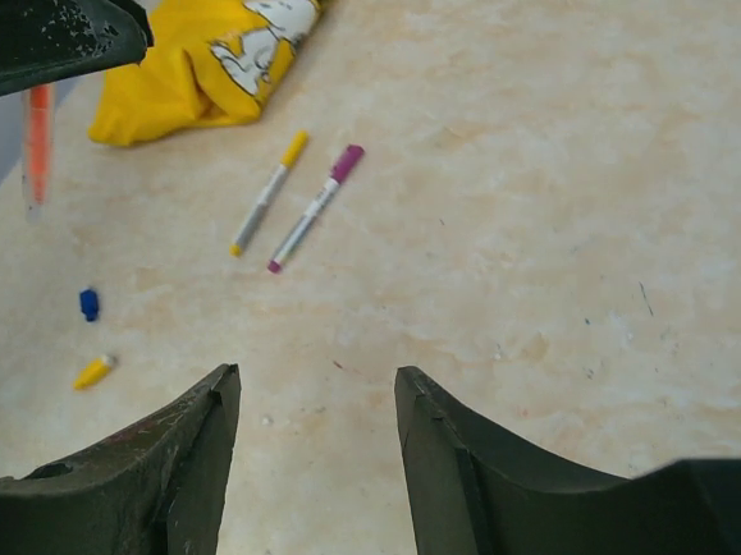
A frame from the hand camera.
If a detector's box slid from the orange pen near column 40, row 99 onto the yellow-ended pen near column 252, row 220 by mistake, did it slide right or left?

right

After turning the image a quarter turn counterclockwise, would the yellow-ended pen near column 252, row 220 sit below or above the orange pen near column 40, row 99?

above

